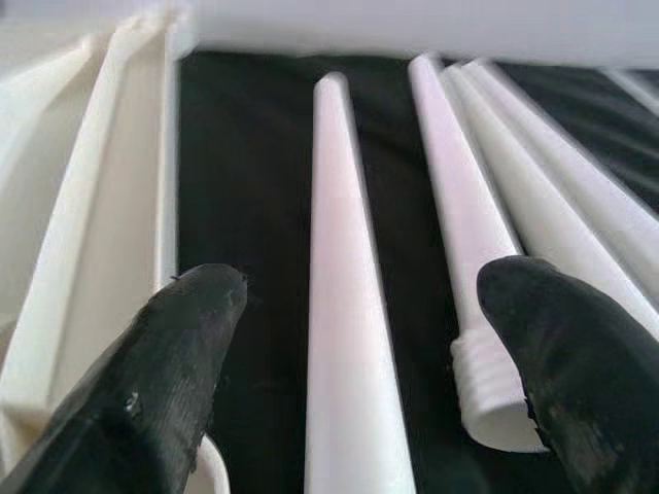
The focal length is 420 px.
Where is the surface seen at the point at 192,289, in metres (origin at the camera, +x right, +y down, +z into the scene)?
(-0.027, 0.010, 0.081)

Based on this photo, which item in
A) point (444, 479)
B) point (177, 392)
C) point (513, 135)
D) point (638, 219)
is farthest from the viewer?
point (513, 135)

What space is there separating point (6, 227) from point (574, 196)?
376 mm

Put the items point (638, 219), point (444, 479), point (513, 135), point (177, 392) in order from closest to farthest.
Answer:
point (177, 392) → point (444, 479) → point (638, 219) → point (513, 135)

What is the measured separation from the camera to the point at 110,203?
0.935 feet

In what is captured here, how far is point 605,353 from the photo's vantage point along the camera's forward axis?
64 mm

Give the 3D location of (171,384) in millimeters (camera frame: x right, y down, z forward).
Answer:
(-24, 22, 62)

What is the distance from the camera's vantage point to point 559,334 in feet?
0.24

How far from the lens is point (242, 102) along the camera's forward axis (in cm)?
43.6

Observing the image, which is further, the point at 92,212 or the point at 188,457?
the point at 92,212

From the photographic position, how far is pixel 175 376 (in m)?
0.06

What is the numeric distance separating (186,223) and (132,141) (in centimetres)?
11.4

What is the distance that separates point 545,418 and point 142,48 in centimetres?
55.7

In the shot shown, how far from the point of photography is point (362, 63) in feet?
1.69

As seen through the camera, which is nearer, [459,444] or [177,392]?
[177,392]

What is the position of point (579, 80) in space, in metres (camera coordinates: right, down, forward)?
(0.321, -0.205, 0.531)

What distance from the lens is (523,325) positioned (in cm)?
8.2

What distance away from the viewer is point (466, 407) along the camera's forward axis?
17.2 cm

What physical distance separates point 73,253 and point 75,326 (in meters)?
0.06

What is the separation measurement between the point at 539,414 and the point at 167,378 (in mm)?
67

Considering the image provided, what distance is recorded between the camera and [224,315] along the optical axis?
84 mm

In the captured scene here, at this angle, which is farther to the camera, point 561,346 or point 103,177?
point 103,177
